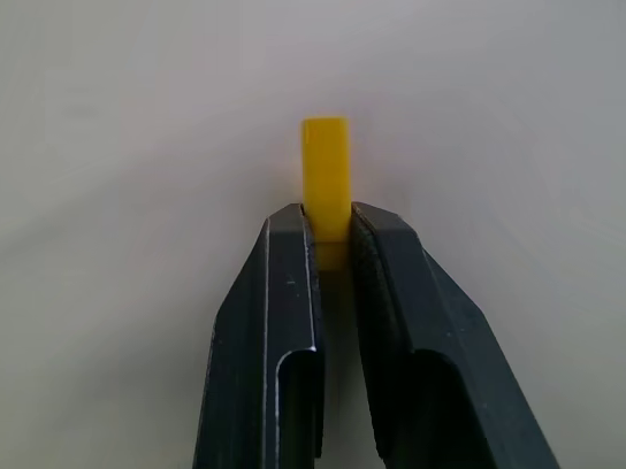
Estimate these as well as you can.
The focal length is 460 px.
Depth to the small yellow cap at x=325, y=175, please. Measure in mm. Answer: 91 millimetres
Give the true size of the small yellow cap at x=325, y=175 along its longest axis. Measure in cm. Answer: 3.0 centimetres
